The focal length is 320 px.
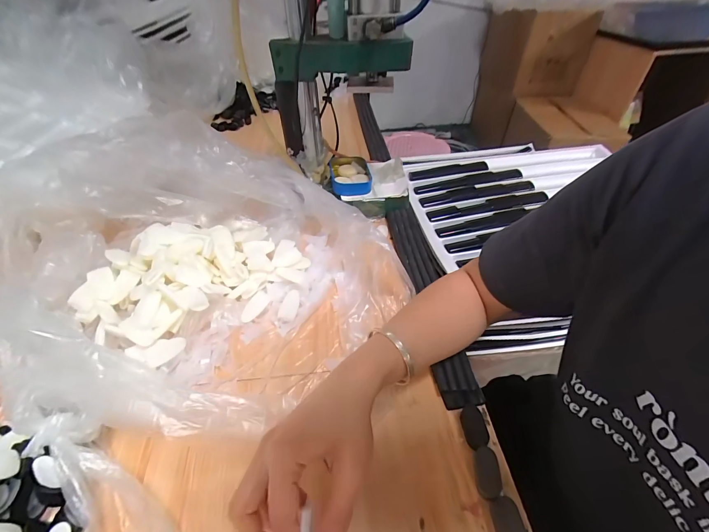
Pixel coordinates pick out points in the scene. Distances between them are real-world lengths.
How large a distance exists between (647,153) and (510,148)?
1.100 metres

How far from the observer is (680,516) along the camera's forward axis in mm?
195

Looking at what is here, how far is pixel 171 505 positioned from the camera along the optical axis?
0.933 ft

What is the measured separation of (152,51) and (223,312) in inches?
25.02

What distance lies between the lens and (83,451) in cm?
26.2

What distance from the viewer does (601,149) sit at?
0.799m

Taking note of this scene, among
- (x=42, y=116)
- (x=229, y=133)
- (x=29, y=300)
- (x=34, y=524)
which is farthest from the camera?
(x=229, y=133)

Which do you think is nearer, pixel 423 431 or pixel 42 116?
pixel 423 431

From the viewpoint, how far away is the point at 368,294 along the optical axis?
41.4cm

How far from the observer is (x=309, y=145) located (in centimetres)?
52.7

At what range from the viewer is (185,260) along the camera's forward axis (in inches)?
16.32

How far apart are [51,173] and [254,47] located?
2.044 ft

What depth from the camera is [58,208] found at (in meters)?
0.470

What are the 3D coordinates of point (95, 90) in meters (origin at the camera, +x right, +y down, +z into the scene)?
(-0.506, -0.342, 0.622)

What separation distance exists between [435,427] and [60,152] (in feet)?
1.919

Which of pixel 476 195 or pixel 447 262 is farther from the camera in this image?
pixel 476 195

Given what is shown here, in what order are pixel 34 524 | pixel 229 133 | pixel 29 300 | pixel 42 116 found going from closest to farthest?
pixel 34 524 < pixel 29 300 < pixel 42 116 < pixel 229 133

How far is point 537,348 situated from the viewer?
68.8cm

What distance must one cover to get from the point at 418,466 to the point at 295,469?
14.8 cm

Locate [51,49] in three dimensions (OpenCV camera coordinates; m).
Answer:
(-0.538, -0.384, 0.565)

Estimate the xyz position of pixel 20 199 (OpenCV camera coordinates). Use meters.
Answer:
(-0.479, -0.096, 0.456)

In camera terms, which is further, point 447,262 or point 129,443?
point 447,262

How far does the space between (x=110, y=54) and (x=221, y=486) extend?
701 mm
